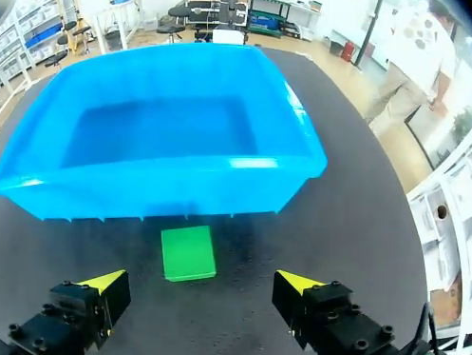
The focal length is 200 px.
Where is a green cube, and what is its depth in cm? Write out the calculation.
Pixel: (188, 253)
Edges: (184, 228), (191, 280)
Size in the image = sqrt((191 - 184)**2 + (280 - 228)**2) = 52 px
Actual size ~ 3.1 cm
Distance = focal length * actual size / size in the image = 200 * 3.1 / 52 = 11.9 cm
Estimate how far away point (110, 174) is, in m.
0.088
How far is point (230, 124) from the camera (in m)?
0.195
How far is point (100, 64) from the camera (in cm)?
15.8
